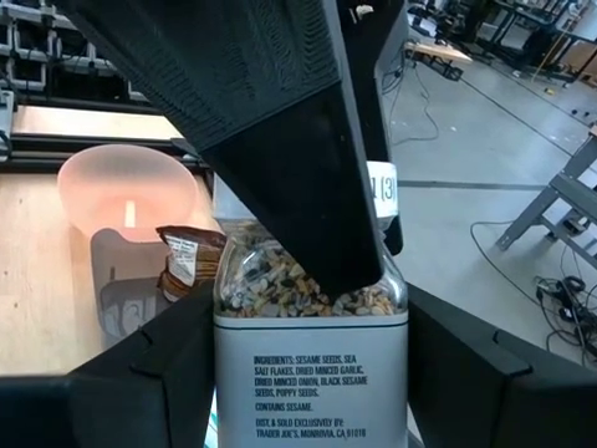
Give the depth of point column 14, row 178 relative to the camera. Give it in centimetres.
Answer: 52.0 cm
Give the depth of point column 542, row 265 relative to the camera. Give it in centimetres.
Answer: 261.7 cm
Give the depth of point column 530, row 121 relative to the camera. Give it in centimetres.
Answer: 482.5 cm
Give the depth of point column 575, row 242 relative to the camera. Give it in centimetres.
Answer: 250.3 cm
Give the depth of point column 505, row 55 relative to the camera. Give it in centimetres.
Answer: 605.0 cm
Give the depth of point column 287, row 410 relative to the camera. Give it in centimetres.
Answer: 8.1 cm
